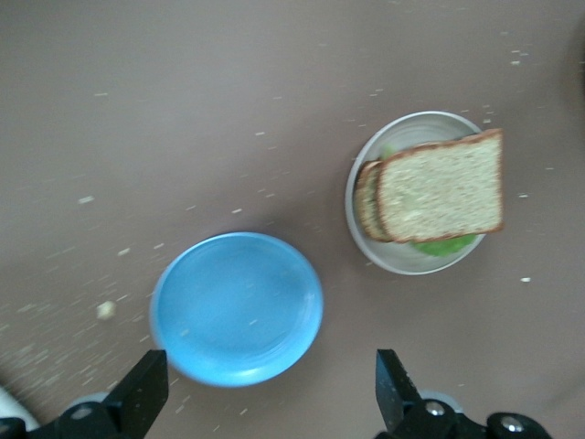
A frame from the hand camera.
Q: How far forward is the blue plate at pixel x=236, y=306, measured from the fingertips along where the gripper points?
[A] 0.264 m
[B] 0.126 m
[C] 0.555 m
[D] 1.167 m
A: A
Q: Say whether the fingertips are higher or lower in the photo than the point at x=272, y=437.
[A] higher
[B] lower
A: A
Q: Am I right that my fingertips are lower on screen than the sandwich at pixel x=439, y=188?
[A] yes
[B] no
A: A
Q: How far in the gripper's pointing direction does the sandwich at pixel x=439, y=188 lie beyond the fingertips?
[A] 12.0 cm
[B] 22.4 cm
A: B
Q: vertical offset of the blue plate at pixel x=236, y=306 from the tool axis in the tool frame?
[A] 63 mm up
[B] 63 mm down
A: B
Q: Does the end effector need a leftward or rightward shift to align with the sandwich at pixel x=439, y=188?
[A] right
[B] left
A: A
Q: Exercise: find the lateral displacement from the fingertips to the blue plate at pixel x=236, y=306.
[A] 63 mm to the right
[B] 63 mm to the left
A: B
